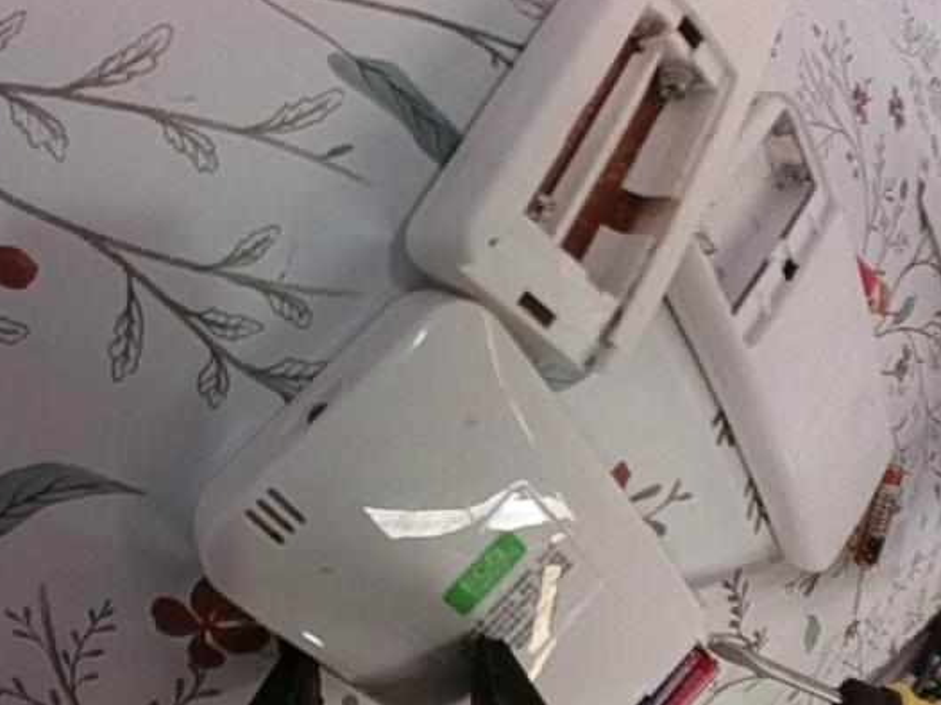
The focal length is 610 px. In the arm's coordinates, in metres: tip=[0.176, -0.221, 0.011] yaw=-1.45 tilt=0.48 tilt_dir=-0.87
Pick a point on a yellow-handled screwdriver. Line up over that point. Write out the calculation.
Yellow-handled screwdriver: pixel (857, 698)
Going straight down, the gripper lands at: (396, 664)
Gap right in the picture ≈ 0.114 m
Gap up in the picture ≈ -0.041 m
Picture right, in the arm's axes = (cos(yaw), sin(yaw)) = (cos(-1.45), sin(-1.45)) = (0.121, -0.993)
Picture up, in the arm's axes = (-sin(yaw), cos(yaw)) = (0.993, 0.121)
Move = gap right * picture right + gap up * picture up = 0.114 * (0.121, -0.993) + (-0.041) * (0.993, 0.121) = (-0.027, -0.118) m
Goal = tip + move = (0.176, -0.221) + (-0.027, -0.118) = (0.149, -0.339) m
Distance to move = sqrt((-0.027)^2 + (-0.118)^2) = 0.121 m
Lined up already (within 0.02 m)? 0.121 >= 0.02, so no
